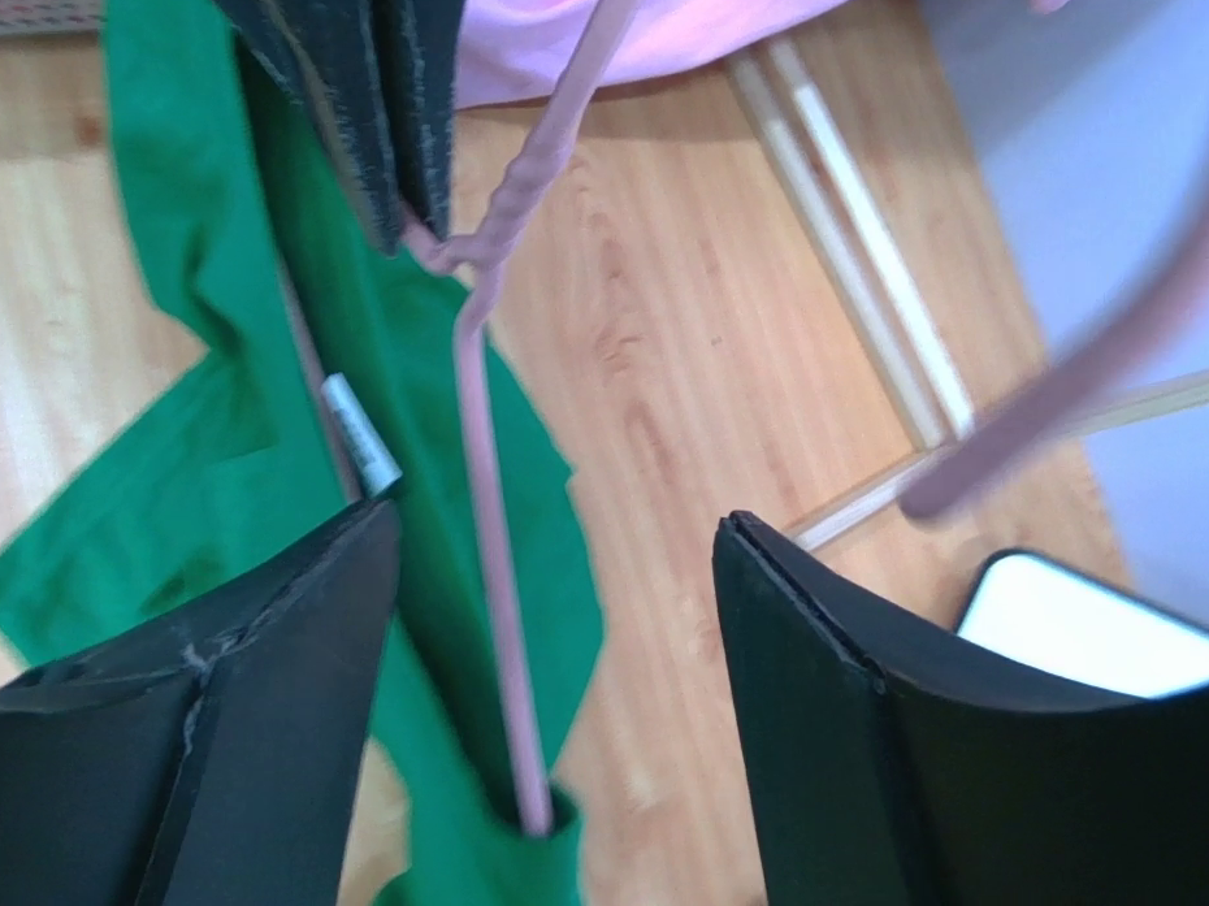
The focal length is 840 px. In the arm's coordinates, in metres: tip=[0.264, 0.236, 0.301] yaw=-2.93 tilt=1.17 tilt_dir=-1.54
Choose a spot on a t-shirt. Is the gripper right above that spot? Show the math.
T-shirt: at (202, 458)
Going straight down, the gripper lands at: (330, 608)
Gap right in the image ≈ -0.065 m
Gap up in the image ≈ 0.069 m
Image right, in the arm's axes = (cos(yaw), sin(yaw)) = (cos(-2.93), sin(-2.93)) = (-0.978, -0.210)
Image up, in the arm's axes = (-sin(yaw), cos(yaw)) = (0.210, -0.978)
Move = gap right × image right + gap up × image up = -0.065 × (-0.978, -0.210) + 0.069 × (0.210, -0.978) = (0.078, -0.054) m
Target = tip + move = (0.264, 0.236) + (0.078, -0.054) = (0.342, 0.182) m
Distance to move = √(0.078² + (-0.054)²) = 0.095 m
Lined up (within 0.02 m)? 0.095 ≥ 0.02, so no
